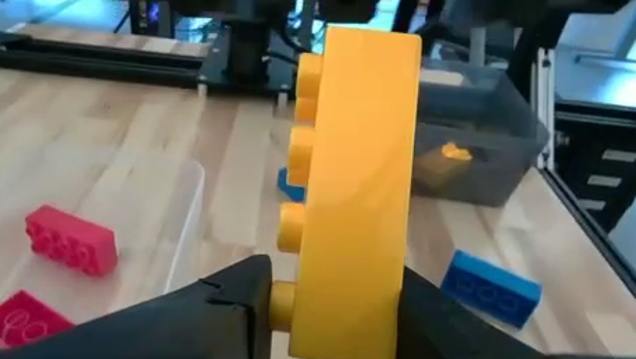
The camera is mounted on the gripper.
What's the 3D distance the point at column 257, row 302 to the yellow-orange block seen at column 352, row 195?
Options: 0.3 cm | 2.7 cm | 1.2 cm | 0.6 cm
2.7 cm
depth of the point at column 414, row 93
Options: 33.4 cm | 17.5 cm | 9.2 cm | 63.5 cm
9.2 cm
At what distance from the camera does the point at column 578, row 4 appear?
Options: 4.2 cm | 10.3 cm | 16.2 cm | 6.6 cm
16.2 cm
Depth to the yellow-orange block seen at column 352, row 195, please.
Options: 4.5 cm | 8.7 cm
8.7 cm
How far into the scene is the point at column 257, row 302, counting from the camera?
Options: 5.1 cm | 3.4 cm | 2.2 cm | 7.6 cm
7.6 cm
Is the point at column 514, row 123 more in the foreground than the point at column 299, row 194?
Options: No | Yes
No
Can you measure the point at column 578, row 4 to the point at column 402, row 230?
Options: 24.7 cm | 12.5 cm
12.5 cm
